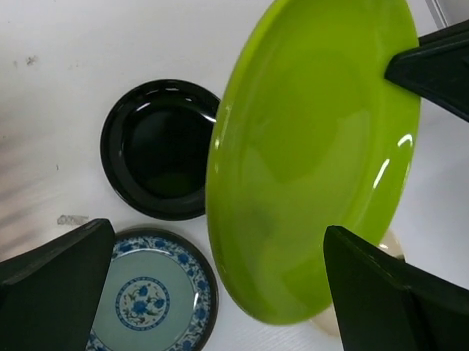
How far is the black plate at 157,128 in front of your fingers, counting only the direction they point? In centimeters, please. Round it. Write numbers in words.
Twenty-three centimetres
How far left/right must the TCP travel to sit in line with the black plate at 157,128? In centimeters, please. Round it. Write numbers in words.
Left: eight centimetres
Can you tell me the distance from the gripper's fingers to the small round blue-green patterned plate at 157,308? In centimeters, please. Round it. Write numbers in words.
Twenty-nine centimetres
Is the green plate at 313,143 left or right of the robot hand?
Right
Suppose you drive the end effector forward by 4 centimetres. Would you still come up short of the green plate at 313,143? Return a boolean.
True
